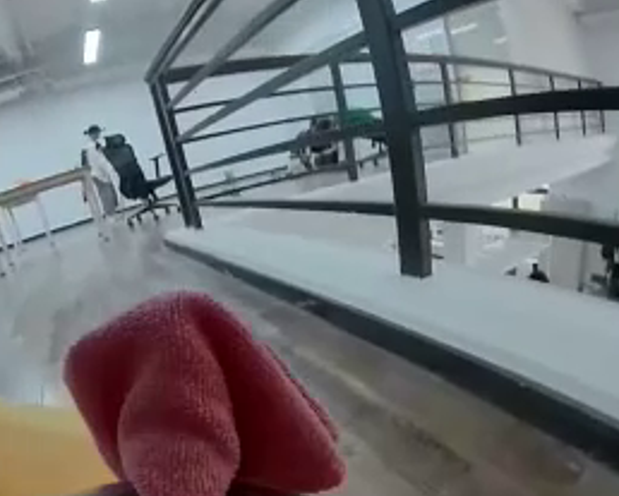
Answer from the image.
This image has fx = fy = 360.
More than 12 cm between the camera and the point at <157, 353>? Return a boolean.
False
Tell me: the point at <181, 262> or the point at <46, 183>, which is nearer the camera?
point at <181, 262>
The point at <485, 372> vs the point at <457, 300>: is the first one nearer the camera? Return a boolean.
True
